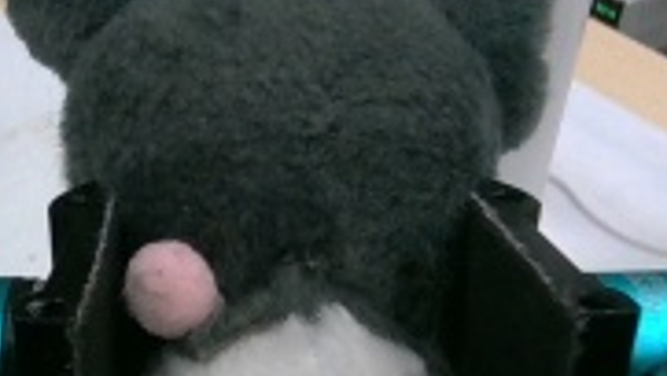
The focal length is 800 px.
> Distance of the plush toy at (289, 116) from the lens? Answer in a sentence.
Looking through the camera, the plush toy at (289, 116) is about 79mm away.
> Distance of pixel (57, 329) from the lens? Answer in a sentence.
Looking through the camera, pixel (57, 329) is about 69mm away.
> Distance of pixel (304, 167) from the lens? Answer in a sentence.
Looking through the camera, pixel (304, 167) is about 80mm away.
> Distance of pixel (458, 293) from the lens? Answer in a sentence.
Looking through the camera, pixel (458, 293) is about 95mm away.
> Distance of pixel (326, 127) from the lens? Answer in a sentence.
Looking through the camera, pixel (326, 127) is about 80mm away.
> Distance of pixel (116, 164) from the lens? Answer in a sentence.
Looking through the camera, pixel (116, 164) is about 82mm away.
